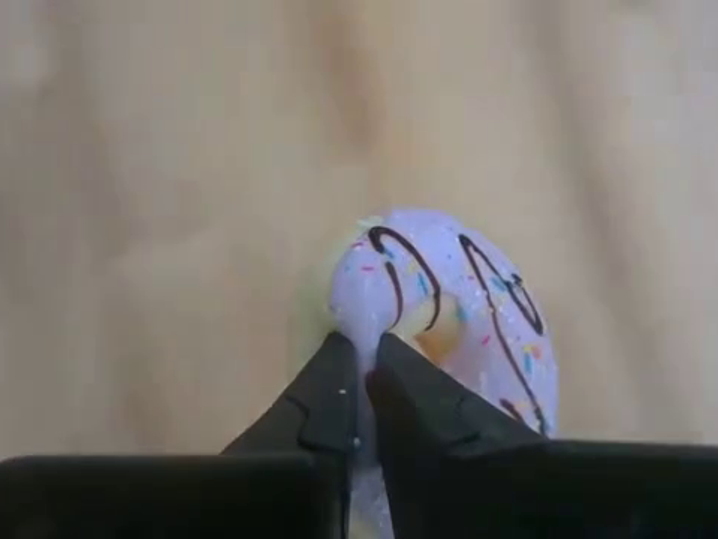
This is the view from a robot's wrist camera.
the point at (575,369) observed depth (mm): 289
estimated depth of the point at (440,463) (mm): 64
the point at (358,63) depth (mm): 253
